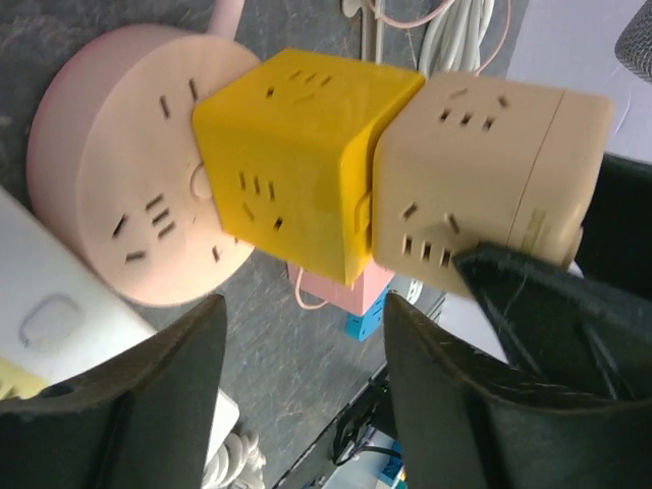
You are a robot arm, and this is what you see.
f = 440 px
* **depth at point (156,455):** 7.6 centimetres
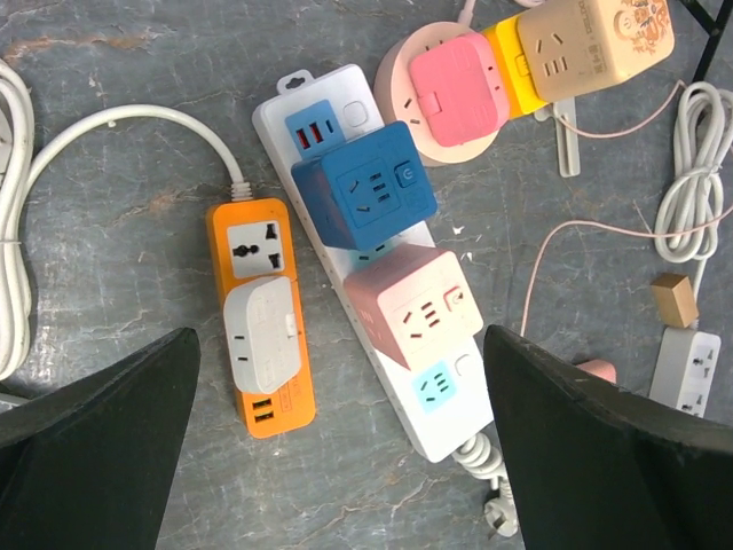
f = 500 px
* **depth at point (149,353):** 11.6 centimetres
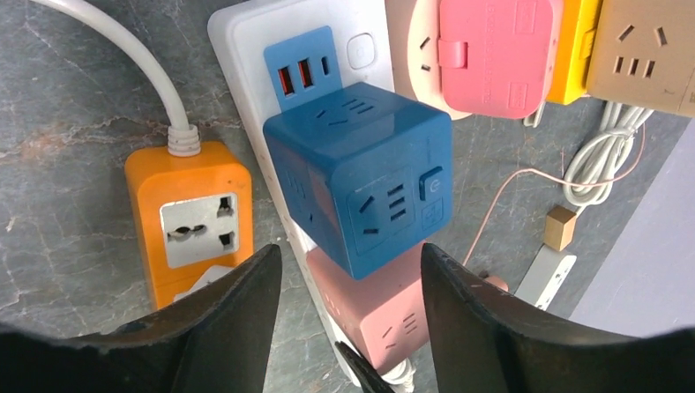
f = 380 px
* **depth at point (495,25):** 18.1 centimetres
